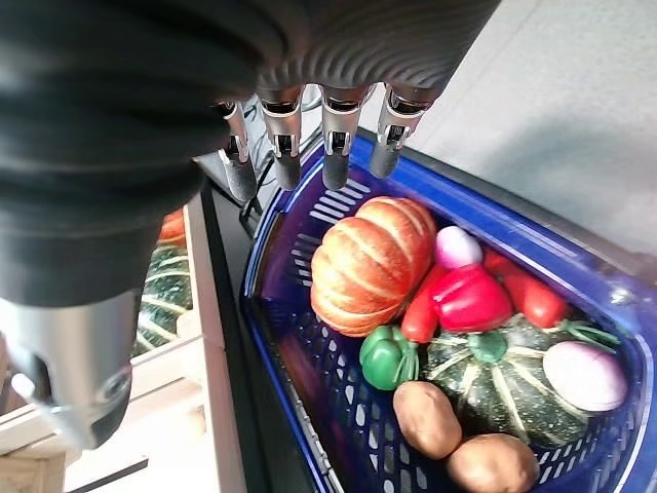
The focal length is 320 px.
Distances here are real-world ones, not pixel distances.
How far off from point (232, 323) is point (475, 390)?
34.3 centimetres

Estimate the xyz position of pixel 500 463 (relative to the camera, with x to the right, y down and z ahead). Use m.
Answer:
(0.211, 0.225, 0.366)

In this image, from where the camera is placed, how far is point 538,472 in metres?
0.354

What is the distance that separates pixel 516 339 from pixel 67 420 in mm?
472

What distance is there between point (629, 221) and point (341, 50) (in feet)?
2.136

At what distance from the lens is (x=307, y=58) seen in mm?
75

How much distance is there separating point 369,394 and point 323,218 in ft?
0.936

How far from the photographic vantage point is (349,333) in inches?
20.33

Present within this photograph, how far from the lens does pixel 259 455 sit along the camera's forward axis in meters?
0.376

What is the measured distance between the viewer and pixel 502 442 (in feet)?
1.241

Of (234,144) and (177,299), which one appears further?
(177,299)

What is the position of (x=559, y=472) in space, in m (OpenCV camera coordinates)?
(0.258, 0.219, 0.339)

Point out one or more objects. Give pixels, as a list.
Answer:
- onion [584,375]
- small green squash [492,382]

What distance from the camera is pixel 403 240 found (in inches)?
18.15

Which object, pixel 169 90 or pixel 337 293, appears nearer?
pixel 169 90

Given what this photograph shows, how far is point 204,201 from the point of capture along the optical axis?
0.659 metres

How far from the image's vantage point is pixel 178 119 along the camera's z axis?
55 millimetres

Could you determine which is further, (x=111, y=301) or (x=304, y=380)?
(x=304, y=380)
